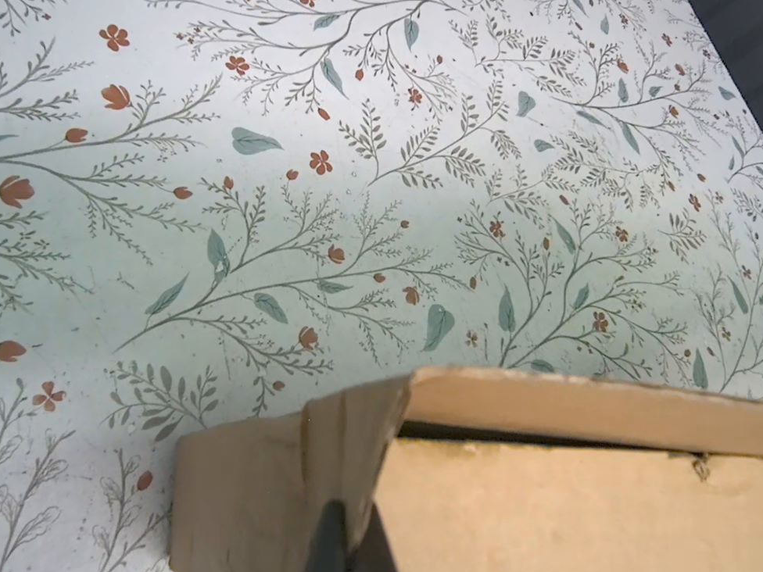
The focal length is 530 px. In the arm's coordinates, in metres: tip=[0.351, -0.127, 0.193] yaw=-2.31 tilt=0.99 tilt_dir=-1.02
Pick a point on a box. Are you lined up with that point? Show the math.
Box: pixel (614, 528)
Going straight down, the gripper lands at: (295, 532)
Gap right in the picture ≈ 0.081 m
Gap up in the picture ≈ -0.001 m
Picture right, in the arm's axes = (cos(yaw), sin(yaw)) = (cos(-2.31), sin(-2.31)) = (-0.674, -0.739)
Picture up, in the arm's axes = (-sin(yaw), cos(yaw)) = (0.739, -0.674)
Move = gap right × picture right + gap up × picture up = 0.081 × (-0.674, -0.739) + (-0.001) × (0.739, -0.674) = (-0.055, -0.059) m
New position = tip + move = (0.351, -0.127) + (-0.055, -0.059) = (0.296, -0.186) m
Distance to move = √((-0.055)² + (-0.059)²) = 0.081 m
Lined up (within 0.02 m)? 0.081 ≥ 0.02, so no
